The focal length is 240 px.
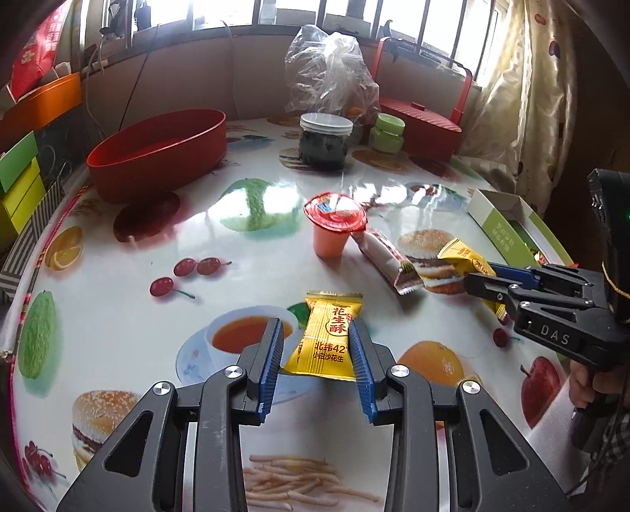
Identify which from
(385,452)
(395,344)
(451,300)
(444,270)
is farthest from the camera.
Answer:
(444,270)

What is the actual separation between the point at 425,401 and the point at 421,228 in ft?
0.713

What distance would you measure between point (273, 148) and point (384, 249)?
0.807 ft

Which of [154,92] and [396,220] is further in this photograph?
[154,92]

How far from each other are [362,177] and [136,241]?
27.4 centimetres

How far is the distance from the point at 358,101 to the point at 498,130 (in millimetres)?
588

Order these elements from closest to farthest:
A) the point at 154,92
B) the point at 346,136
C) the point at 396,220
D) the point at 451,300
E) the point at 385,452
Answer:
the point at 385,452 < the point at 451,300 < the point at 396,220 < the point at 346,136 < the point at 154,92

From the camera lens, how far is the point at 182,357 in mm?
130

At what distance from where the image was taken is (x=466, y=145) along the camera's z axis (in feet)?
1.994

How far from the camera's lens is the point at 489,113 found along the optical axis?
0.511m

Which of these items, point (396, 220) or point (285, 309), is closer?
point (285, 309)

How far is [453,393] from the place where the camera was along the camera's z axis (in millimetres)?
67

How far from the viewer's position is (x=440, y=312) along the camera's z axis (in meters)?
0.174

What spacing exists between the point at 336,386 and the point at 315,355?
43mm

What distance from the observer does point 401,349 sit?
152 millimetres

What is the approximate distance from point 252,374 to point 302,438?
6.9 cm

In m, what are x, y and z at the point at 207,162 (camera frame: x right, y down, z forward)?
(-0.130, -0.125, 0.259)

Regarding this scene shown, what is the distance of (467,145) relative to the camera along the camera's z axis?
23.89 inches

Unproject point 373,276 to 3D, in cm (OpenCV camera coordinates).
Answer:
(4.9, 0.9, 19.2)

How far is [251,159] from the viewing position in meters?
0.302

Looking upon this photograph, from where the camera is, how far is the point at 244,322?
0.153 meters

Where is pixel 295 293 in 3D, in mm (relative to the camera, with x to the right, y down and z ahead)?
(-13, 21, 173)
